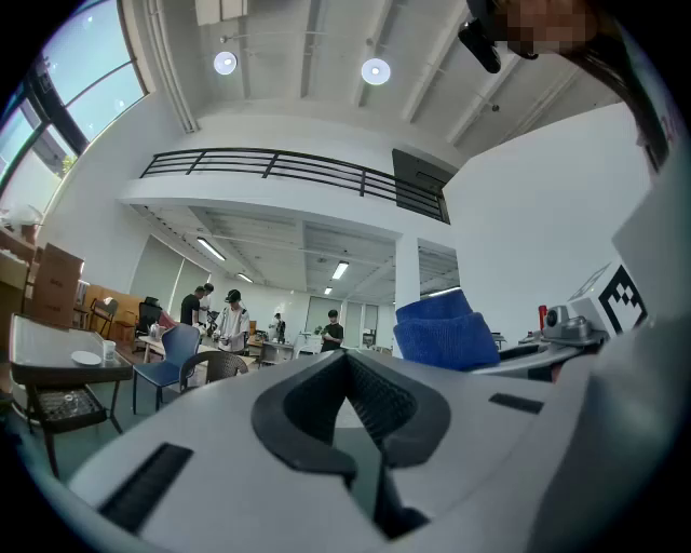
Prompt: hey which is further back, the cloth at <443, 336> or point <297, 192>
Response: point <297, 192>

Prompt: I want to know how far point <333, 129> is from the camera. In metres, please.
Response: 2.85

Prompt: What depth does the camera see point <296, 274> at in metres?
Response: 5.16

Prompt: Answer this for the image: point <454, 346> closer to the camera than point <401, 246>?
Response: yes

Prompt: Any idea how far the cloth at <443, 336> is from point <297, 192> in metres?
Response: 2.23

